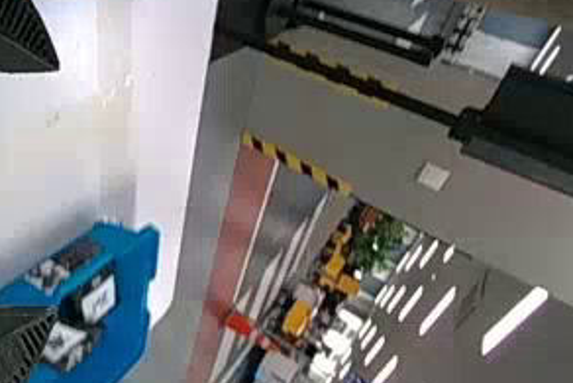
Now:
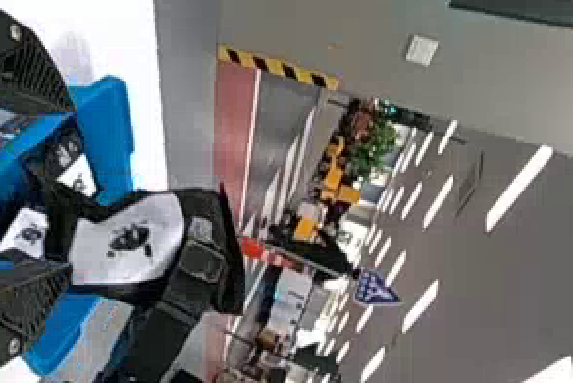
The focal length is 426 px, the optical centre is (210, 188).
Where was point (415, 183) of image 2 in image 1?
[416, 286]
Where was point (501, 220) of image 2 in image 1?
[498, 346]
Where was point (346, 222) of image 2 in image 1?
[342, 311]
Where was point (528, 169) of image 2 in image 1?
[528, 302]
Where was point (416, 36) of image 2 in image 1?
[429, 163]
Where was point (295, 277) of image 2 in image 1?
[280, 361]
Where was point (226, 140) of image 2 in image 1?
[237, 211]
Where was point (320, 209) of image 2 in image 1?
[317, 294]
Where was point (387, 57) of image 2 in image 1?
[401, 175]
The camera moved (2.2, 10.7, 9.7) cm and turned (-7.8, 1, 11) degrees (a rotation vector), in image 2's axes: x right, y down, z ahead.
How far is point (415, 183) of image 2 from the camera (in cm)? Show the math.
In image 1: (416, 286)
Lens distortion: small
Without the rotation = (416, 286) rotated by (7.8, -1, -11) degrees = (413, 187)
Shift in y = 187 - 183 = 4 px, too small to triangulate
Estimated depth ≈ 921.7 cm
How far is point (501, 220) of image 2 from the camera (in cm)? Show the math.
In image 1: (498, 346)
Lens distortion: small
Without the rotation = (498, 346) rotated by (7.8, -1, -11) degrees = (497, 228)
Shift in y = 228 - 220 = 8 px, too small to triangulate
Estimated depth ≈ 439.4 cm
